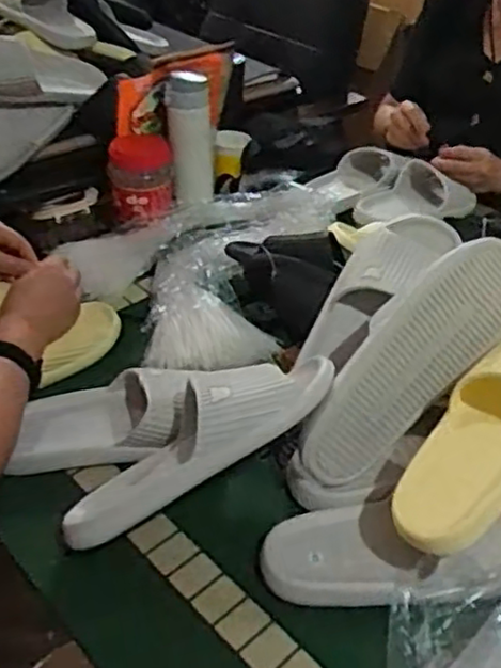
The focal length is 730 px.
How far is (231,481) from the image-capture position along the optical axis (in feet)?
2.380

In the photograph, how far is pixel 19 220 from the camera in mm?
969

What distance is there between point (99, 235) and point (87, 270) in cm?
8.2

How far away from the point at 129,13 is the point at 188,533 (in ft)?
3.645

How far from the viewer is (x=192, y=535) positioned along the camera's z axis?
2.178ft

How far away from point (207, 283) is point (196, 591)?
39.0cm

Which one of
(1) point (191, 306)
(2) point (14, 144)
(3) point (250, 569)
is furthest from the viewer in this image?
(2) point (14, 144)

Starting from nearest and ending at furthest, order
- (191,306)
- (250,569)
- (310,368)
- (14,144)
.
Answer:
1. (250,569)
2. (310,368)
3. (191,306)
4. (14,144)

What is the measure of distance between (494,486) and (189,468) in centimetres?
24.6

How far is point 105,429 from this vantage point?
0.735 metres

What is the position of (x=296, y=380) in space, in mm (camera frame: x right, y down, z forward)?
(42, 42, 667)

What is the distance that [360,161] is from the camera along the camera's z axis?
118.2 cm

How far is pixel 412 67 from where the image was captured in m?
1.349

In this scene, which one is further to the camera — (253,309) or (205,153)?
(205,153)

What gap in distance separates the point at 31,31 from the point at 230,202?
0.445 m

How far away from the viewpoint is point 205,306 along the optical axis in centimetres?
87.4

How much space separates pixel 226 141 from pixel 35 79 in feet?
0.955

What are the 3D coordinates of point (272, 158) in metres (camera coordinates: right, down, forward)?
(0.037, -0.294, 1.198)

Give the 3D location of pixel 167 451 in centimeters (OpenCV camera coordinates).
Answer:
(-7.6, 10.9, 69.6)

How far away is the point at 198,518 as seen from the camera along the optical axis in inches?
26.61

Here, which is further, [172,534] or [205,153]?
[205,153]

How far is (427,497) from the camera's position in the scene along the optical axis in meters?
0.592

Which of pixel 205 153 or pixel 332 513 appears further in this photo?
pixel 205 153
